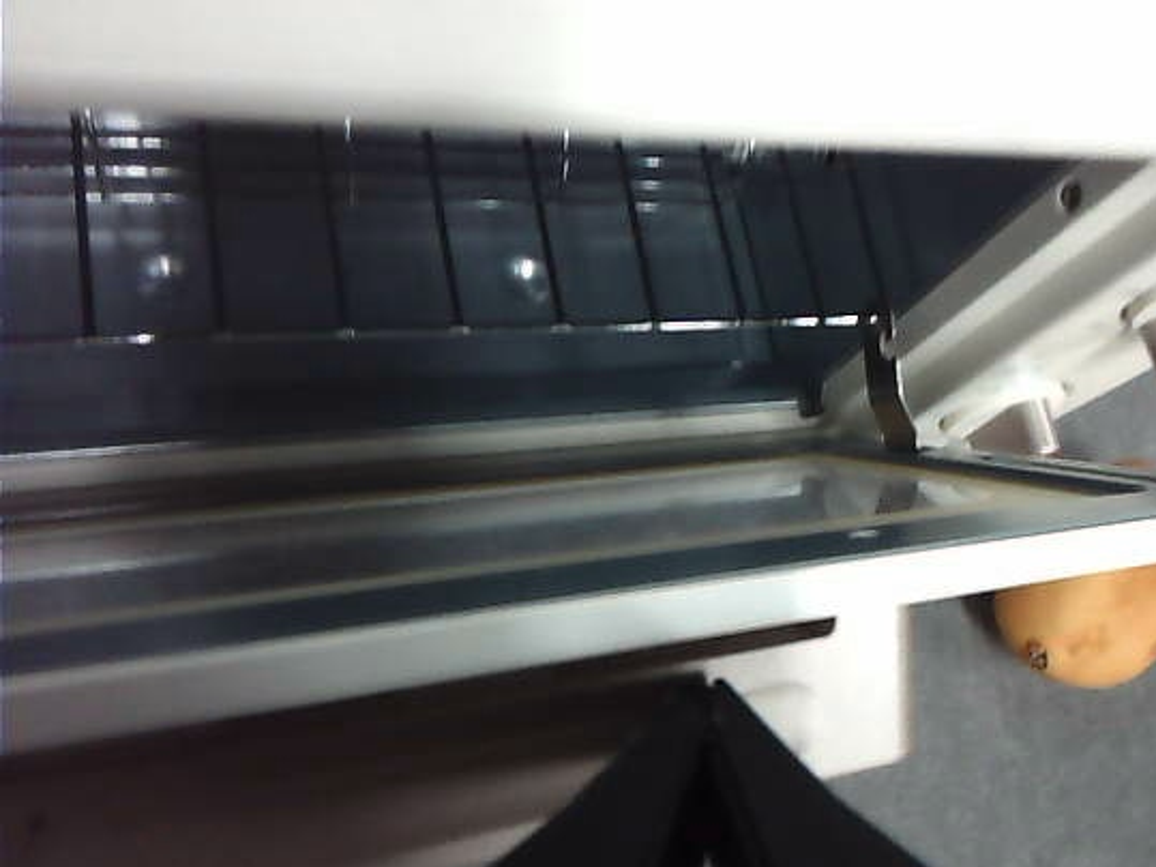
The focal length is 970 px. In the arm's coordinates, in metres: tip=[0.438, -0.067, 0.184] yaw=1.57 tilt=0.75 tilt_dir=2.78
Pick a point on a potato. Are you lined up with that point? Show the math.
Potato: pixel (1088, 632)
Going straight down, the gripper lands at: (518, 807)
Error right in the image ≈ 0.176 m
Error up in the image ≈ 0.053 m
Image right, in the arm's axes = (cos(yaw), sin(yaw)) = (cos(1.57), sin(1.57)) = (0.001, 1.000)
Image up, in the arm's axes = (-sin(yaw), cos(yaw)) = (-1.000, 0.001)
Move = error right × image right + error up × image up = 0.176 × (0.001, 1.000) + 0.053 × (-1.000, 0.001) = (-0.053, 0.176) m
Target = tip + move = (0.438, -0.067) + (-0.053, 0.176) = (0.385, 0.109) m
Distance to move = √((-0.053)² + 0.176²) = 0.184 m
Lined up (within 0.02 m)? 0.184 ≥ 0.02, so no
